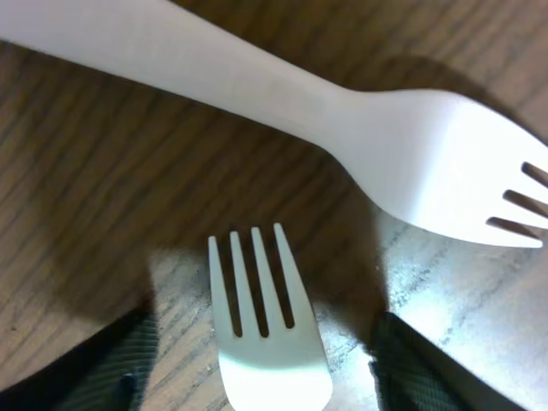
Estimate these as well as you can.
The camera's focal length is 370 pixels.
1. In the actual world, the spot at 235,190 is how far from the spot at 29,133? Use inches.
Around 1.8 inches
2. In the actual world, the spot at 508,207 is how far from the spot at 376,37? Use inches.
Around 1.8 inches
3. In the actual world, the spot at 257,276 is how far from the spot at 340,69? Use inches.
Around 2.0 inches
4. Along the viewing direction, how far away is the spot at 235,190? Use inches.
Around 3.3 inches
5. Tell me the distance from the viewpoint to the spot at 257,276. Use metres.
Around 0.090 metres
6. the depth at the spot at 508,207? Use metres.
Around 0.080 metres
